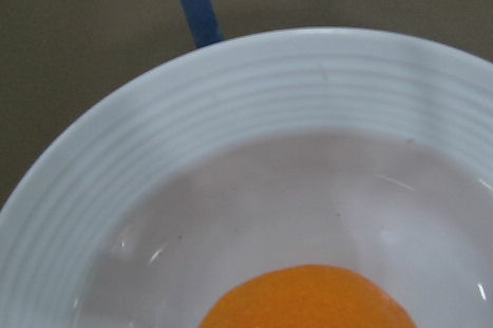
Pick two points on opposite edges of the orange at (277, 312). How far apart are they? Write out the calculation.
True size ≈ 5.6 cm
Edges: (209, 312), (405, 312)
Size in pixels = 405 - 209 = 196 px
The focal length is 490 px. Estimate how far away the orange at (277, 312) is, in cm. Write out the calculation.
Distance from the camera = focal length × true size / size in pixels = 490 × 5.6 / 196 = 14.0 cm
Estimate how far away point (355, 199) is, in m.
0.160
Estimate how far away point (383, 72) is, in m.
0.138
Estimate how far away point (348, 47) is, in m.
0.136
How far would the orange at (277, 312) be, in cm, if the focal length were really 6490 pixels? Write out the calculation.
Distance from the camera = focal length × true size / size in pixels = 6490 × 5.6 / 196 = 185.4 cm
